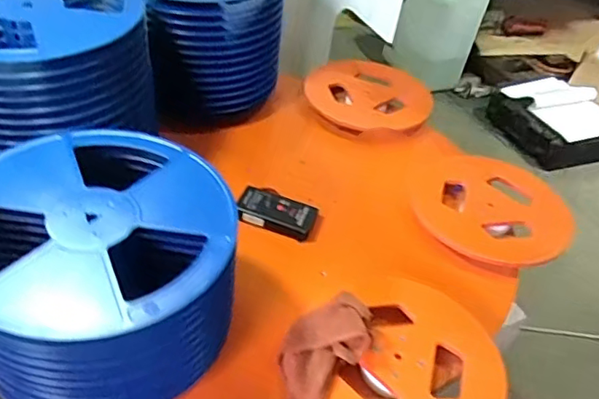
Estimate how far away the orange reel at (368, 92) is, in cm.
119.8
